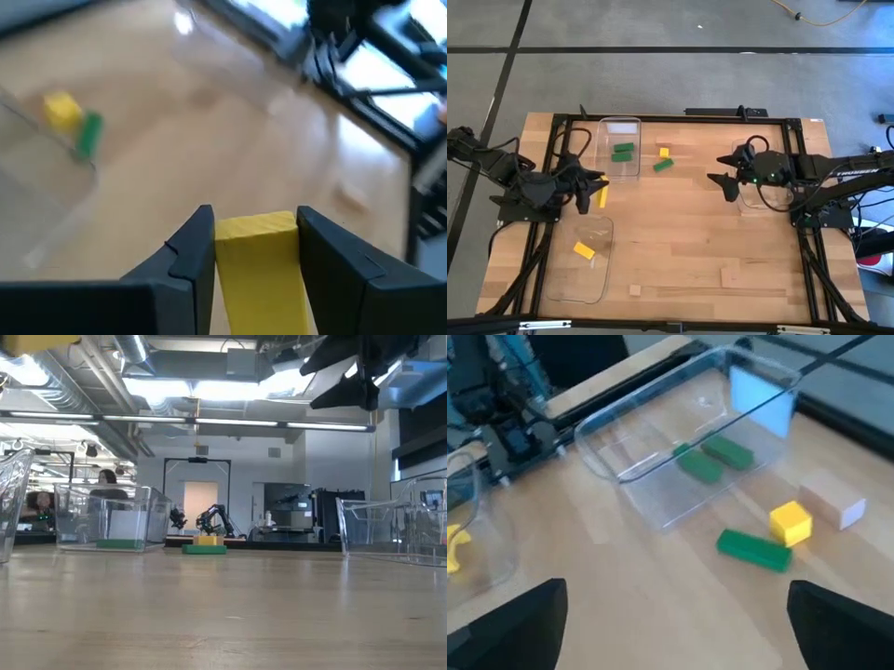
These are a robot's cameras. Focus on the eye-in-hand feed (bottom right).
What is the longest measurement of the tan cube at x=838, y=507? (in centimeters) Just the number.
7.0
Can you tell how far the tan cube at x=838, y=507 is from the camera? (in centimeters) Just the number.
36.0
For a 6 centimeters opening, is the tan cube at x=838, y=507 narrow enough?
Yes
